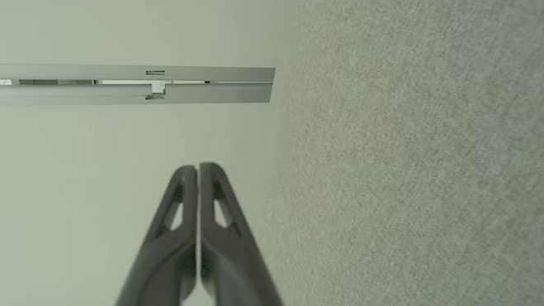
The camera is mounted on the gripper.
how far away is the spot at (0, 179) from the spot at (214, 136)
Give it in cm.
That's roughly 46.8 cm.
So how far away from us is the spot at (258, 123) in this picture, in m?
I'd say 0.860 m.
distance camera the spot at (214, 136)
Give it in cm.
About 85.7 cm from the camera.
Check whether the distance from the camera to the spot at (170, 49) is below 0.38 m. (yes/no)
No.
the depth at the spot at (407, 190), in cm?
The camera is 21.9 cm from the spot at (407, 190).
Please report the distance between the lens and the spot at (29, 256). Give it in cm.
Roughly 90.6 cm.
